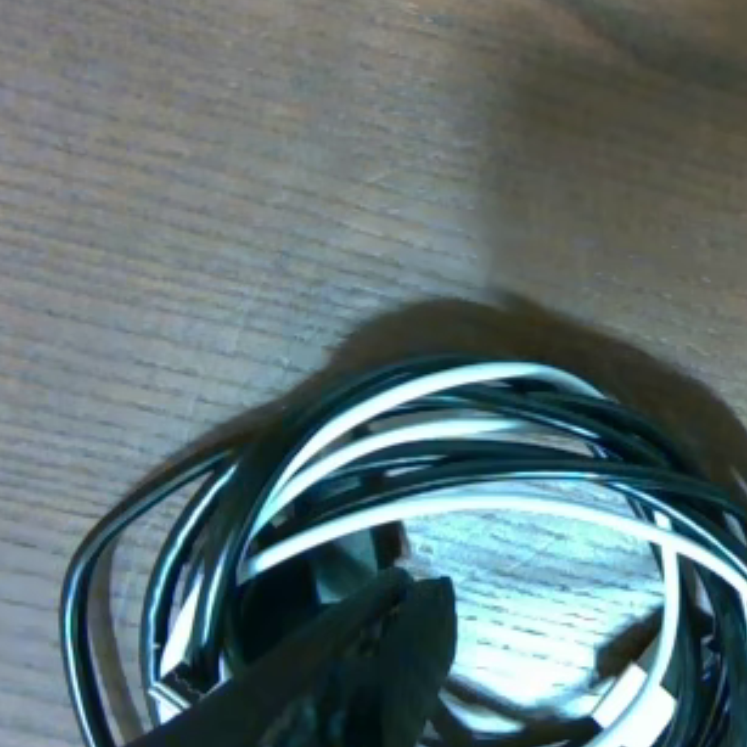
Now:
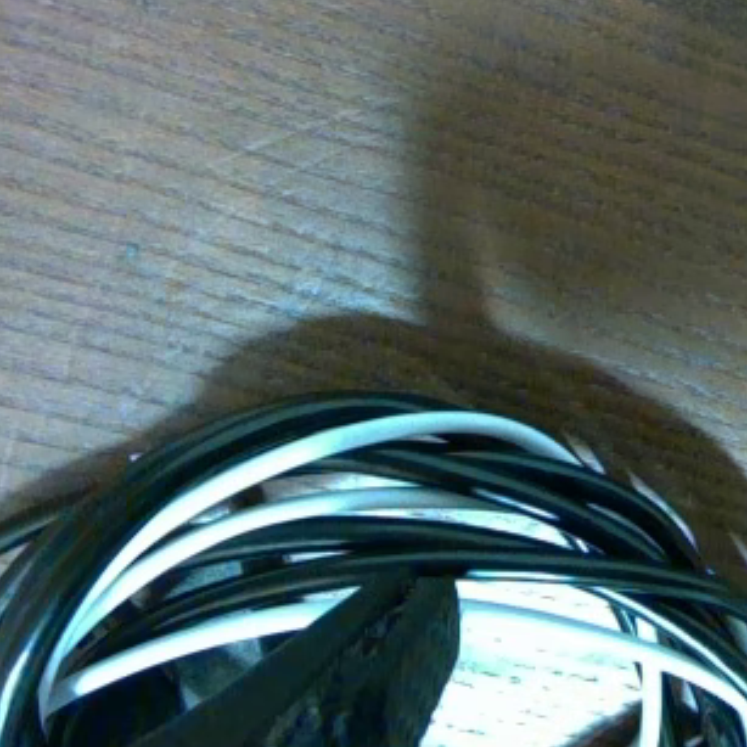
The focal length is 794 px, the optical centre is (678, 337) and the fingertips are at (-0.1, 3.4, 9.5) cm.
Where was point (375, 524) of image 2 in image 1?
[457, 444]
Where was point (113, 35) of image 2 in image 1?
[277, 105]
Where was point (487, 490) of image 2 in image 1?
[545, 423]
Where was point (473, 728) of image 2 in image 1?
[532, 629]
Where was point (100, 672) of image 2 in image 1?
[271, 555]
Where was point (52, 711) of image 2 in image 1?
[242, 581]
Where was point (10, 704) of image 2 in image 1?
[220, 581]
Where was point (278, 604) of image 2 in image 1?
[392, 501]
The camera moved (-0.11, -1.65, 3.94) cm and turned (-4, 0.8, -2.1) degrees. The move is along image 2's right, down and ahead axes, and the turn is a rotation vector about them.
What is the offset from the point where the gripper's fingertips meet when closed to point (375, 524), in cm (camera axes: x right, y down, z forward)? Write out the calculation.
Same point in image 1: (457, 444)
Lens distortion: small
Without the rotation = (457, 444) rotated by (4, -0.8, 2.1) degrees = (444, 380)
Parallax in y = 380 - 524 = -144 px
Pixels from centre = 380 - 337 = 43 px
Depth = (focal length · move down - pixels from centre · move ahead) / parallax = (794 · (-1.65) - 43 · 3.94) / (-144) = (-1310.1 - 169.42) / (-144) = -1479.52 / (-144) = 10.3 cm
Right of the camera = (x - centre x) · depth / focal length = (375 - 678) · 10.3 / 794 = -3.9 cm
Down from the camera = (y - centre y) · depth / focal length = (524 - 337) · 10.3 / 794 = 2.4 cm
From the fingertips = (right, down, depth) - fingertips = (-3.9, 2.4, 10.3) - (-0.1, 3.4, 9.5) = (-3.8, -1.0, 0.8) cm
Would the fingertips close on that exact spot? maybe
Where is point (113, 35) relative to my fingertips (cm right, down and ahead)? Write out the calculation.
Same point in image 1: (277, 105)
Lens distortion: small
Without the rotation = (277, 105) rotated by (4, -0.8, 2.1) degrees = (263, 26)
Parallax in x = 263 - 113 = 150 px
Pixels from centre = 263 - 678 = -415 px
Depth = (focal length · move right - pixels from centre · move ahead) / parallax = (794 · (-0.11) - (-415) · 3.94) / 150 = (-87.34 - (-1635.1)) / 150 = 1547.76 / 150 = 10.3 cm
Right of the camera = (x - centre x) · depth / focal length = (113 - 678) · 10.3 / 794 = -7.3 cm
Down from the camera = (y - centre y) · depth / focal length = (35 - 337) · 10.3 / 794 = -3.9 cm
From the fingertips = (right, down, depth) - fingertips = (-7.3, -3.9, 10.3) - (-0.1, 3.4, 9.5) = (-7.2, -7.3, 0.8) cm
Would the fingertips close on that exact spot? no
